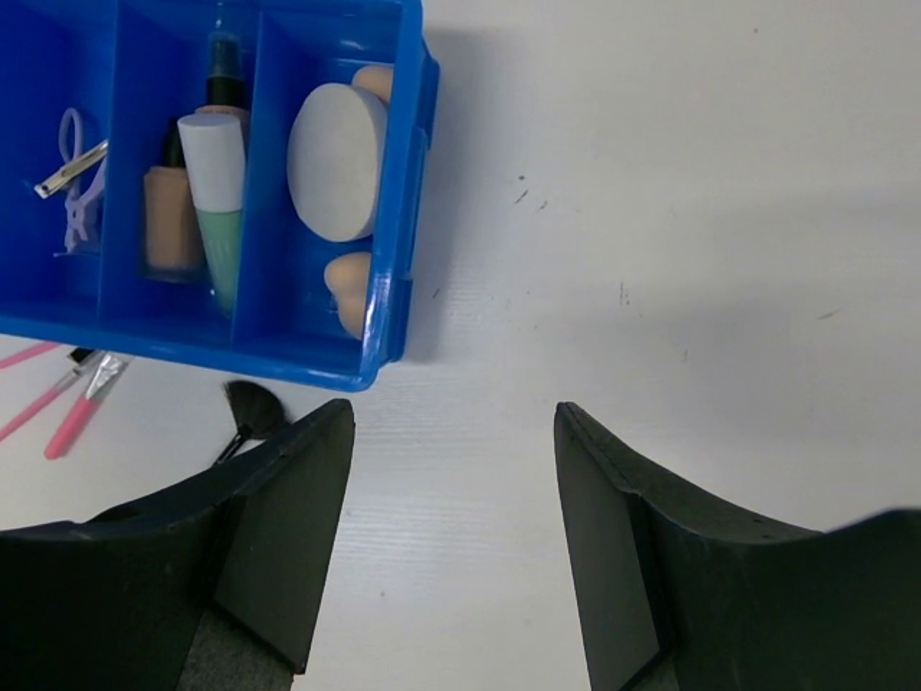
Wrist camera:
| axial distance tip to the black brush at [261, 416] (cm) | 12 |
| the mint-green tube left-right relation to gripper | left |
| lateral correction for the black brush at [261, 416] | left |
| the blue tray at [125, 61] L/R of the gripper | left |
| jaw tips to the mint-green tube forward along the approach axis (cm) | 17 |
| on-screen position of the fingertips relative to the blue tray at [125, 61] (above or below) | below |
